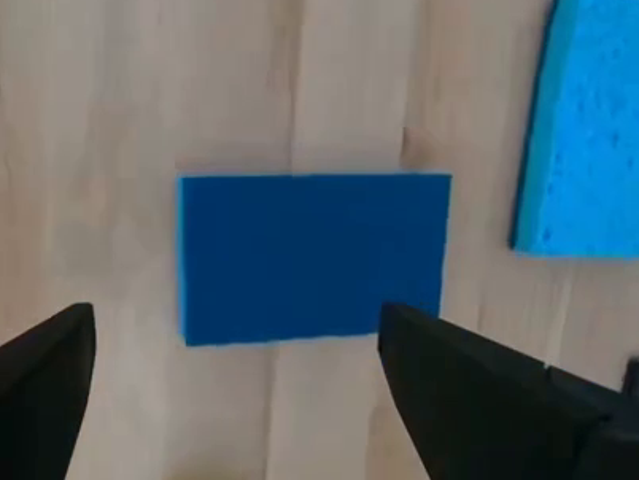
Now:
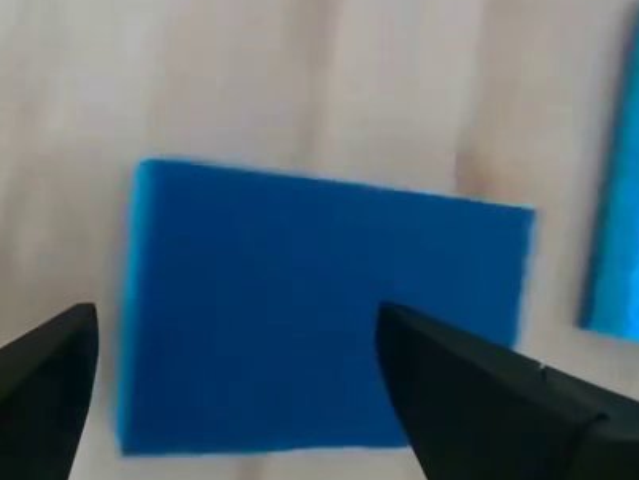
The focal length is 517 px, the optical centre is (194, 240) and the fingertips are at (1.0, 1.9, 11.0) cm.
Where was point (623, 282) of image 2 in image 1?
[533, 216]
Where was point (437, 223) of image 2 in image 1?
[380, 192]
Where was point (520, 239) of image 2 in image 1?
[443, 196]
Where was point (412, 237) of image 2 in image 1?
[362, 204]
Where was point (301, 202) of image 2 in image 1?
[282, 191]
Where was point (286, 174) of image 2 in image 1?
[274, 174]
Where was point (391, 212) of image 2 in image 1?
[346, 189]
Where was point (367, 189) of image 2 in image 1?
[327, 177]
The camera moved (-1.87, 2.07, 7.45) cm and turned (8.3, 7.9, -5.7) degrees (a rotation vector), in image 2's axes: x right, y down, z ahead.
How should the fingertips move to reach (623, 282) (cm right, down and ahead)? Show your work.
In image 1: (533, 216)
Lens distortion: small
Without the rotation = (533, 216) rotated by (-8.3, -7.9, 5.7) degrees = (438, 318)
Disparity in x = 438 - 623 = -185 px
Pixels from centre = 438 - 194 = 244 px
Depth = (focal length · move right - pixels from centre · move ahead) / disparity = (517 · (-1.87) - 244 · 7.45) / (-185) = (-966.79 - 1817.8) / (-185) = -2784.59 / (-185) = 15.1 cm
Right of the camera ≈ 12.7 cm
Down from the camera ≈ 1.2 cm
From the fingertips = (right, down, depth) - fingertips = (12.7, 1.2, 15.1) - (1.0, 1.9, 11.0) = (11.7, -0.7, 4.1) cm
Would closing now pinch that exact spot? no
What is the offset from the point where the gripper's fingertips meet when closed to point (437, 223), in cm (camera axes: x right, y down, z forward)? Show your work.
In image 1: (380, 192)
Lens distortion: small
Without the rotation = (380, 192) rotated by (-8.3, -7.9, 5.7) degrees = (303, 282)
Disparity in x = 303 - 437 = -134 px
Pixels from centre = 303 - 194 = 109 px
Depth = (focal length · move right - pixels from centre · move ahead) / disparity = (517 · (-1.87) - 109 · 7.45) / (-134) = (-966.79 - 812.05) / (-134) = -1778.84 / (-134) = 13.3 cm
Right of the camera = (x - centre x) · depth / focal length = (437 - 194) · 13.3 / 517 = 6.3 cm
Down from the camera = (y - centre y) · depth / focal length = (223 - 240) · 13.3 / 517 = -0.4 cm
From the fingertips = (right, down, depth) - fingertips = (6.3, -0.4, 13.3) - (1.0, 1.9, 11.0) = (5.3, -2.3, 2.3) cm
Would closing now pinch that exact spot? no
